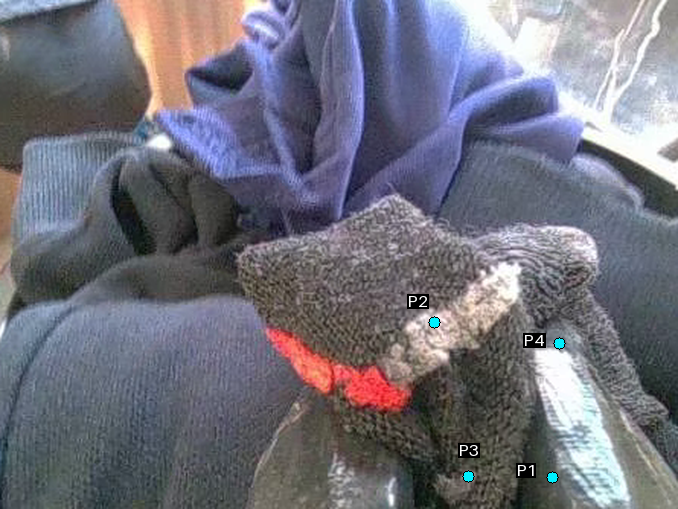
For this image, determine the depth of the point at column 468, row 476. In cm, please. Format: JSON {"result_cm": 6.5}
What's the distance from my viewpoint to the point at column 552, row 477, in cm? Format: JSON {"result_cm": 5.9}
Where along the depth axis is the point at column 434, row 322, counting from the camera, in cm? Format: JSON {"result_cm": 6.4}
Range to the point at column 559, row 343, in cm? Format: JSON {"result_cm": 7.5}
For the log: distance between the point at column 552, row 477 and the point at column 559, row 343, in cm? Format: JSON {"result_cm": 2.0}
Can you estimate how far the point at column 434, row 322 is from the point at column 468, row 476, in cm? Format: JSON {"result_cm": 1.7}
